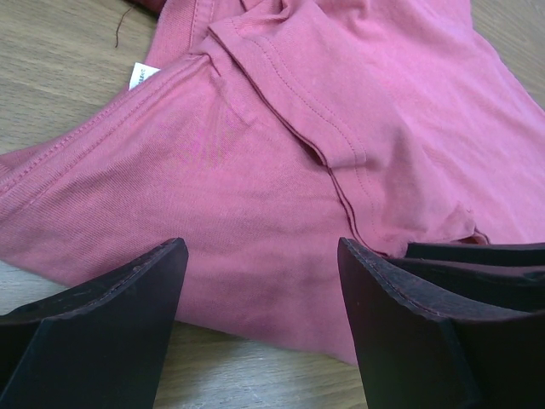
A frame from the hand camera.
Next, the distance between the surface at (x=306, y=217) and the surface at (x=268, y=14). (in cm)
12.1 centimeters
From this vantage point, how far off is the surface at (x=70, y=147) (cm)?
12.5 centimeters
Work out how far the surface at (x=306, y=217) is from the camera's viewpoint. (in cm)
18.7 centimeters
